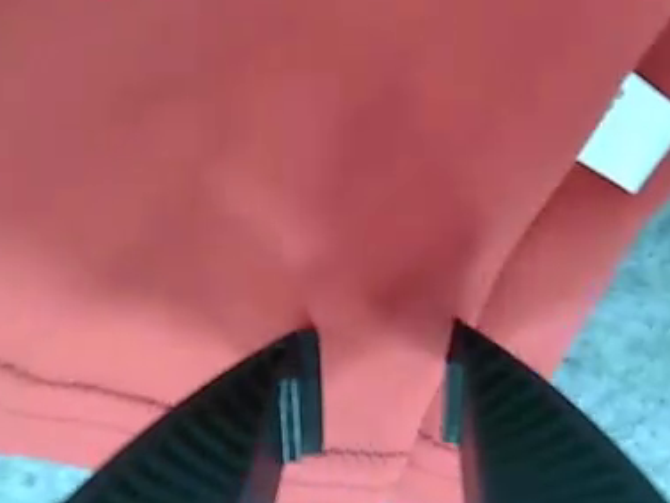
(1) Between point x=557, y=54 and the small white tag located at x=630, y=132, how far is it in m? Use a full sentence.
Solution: Measured point to point, the small white tag located at x=630, y=132 and point x=557, y=54 are 0.019 m apart.
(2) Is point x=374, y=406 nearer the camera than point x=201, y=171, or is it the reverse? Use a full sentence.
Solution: From the camera's viewpoint, the closer of point x=374, y=406 and point x=201, y=171 is point x=201, y=171.
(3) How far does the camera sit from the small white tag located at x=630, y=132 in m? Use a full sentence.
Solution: The distance from the camera to the small white tag located at x=630, y=132 is 0.120 m.
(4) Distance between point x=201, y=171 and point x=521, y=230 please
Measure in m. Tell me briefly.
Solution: Straight-line distance, point x=201, y=171 to point x=521, y=230: 0.050 m.
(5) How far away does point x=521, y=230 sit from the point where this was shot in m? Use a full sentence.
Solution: Judging by eye, point x=521, y=230 is 0.124 m from the camera.
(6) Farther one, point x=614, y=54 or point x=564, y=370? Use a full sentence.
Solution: Seen from the camera, of point x=614, y=54 and point x=564, y=370 the further one is point x=564, y=370.
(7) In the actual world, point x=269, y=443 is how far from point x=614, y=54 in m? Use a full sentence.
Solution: Point x=269, y=443 and point x=614, y=54 sit about 0.073 m from each other.
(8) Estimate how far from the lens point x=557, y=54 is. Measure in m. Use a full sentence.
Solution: The camera sees point x=557, y=54 at a depth of 0.111 m.
